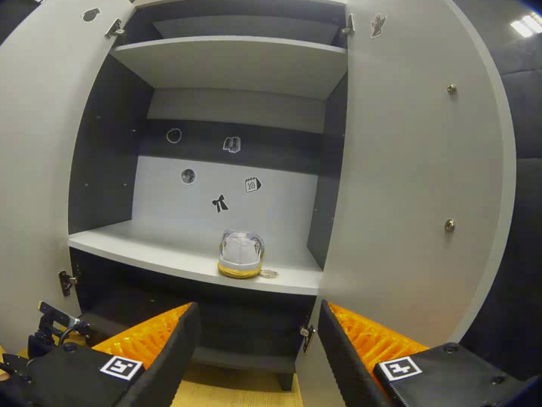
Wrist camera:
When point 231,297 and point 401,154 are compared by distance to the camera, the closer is point 401,154.
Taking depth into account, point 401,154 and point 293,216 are 45 cm apart.
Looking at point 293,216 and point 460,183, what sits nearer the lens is point 460,183.
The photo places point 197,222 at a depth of 61 cm.
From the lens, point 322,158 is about 58 cm away.
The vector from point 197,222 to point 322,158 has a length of 37 cm.
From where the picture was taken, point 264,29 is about 45 cm away.
